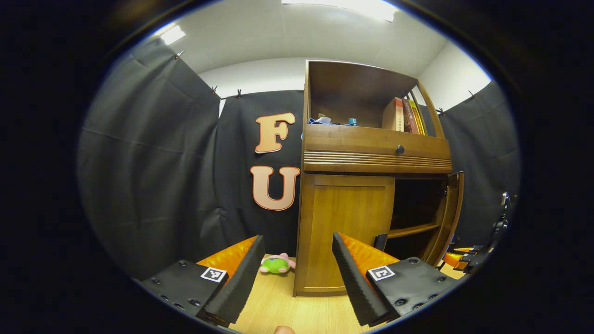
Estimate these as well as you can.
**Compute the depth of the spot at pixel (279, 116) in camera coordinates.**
95.9 centimeters.

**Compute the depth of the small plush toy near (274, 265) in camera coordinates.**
58.9 centimeters.

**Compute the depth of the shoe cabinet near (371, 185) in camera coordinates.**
37.1 centimeters.

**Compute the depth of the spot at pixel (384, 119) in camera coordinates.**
68.8 centimeters.

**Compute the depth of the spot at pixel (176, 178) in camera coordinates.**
57.6 centimeters.

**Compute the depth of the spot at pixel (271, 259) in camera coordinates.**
62.8 centimeters.

